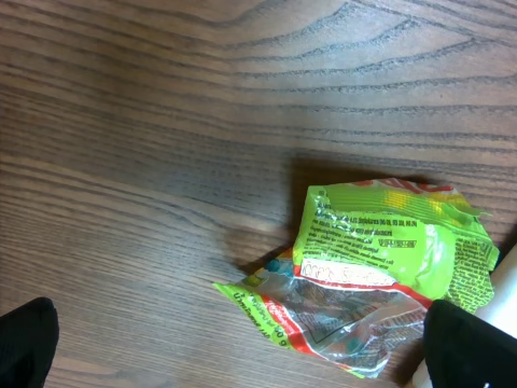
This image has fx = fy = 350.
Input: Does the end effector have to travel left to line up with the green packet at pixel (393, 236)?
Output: No.
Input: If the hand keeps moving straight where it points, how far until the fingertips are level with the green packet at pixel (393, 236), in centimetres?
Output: 7 cm.
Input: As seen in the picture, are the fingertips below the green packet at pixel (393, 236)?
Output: Yes.
